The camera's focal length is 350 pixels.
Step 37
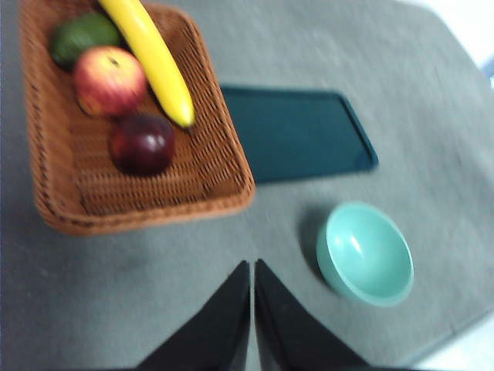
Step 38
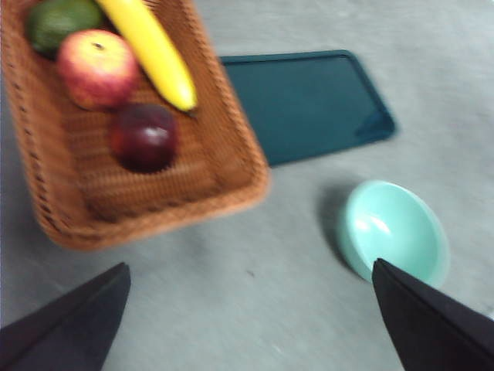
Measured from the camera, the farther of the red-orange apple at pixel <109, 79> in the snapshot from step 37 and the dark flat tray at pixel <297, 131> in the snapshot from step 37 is the dark flat tray.
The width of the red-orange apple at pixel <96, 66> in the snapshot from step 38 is 6.6 centimeters.
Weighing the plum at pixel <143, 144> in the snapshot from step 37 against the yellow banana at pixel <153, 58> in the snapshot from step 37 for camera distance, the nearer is the plum.
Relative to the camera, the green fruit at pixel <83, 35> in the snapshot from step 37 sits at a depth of 37.2 centimeters.
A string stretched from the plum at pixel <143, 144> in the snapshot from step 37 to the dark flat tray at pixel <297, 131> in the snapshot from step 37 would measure 26.1 centimeters.
